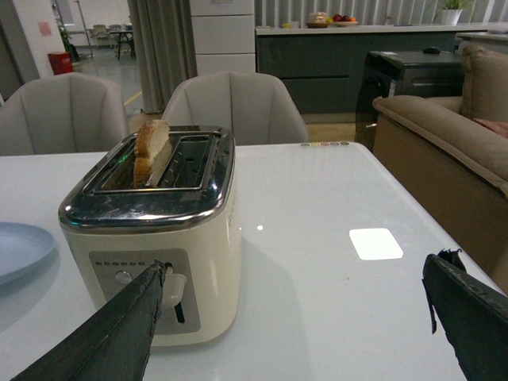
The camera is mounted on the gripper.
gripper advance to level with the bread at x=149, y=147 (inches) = 9.3
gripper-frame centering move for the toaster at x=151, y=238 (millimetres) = left 93, down 91
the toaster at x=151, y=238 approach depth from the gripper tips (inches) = 5.1
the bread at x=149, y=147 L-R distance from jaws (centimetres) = left 12.0
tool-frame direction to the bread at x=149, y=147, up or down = down
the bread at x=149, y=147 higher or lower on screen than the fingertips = higher
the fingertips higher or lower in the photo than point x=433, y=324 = higher
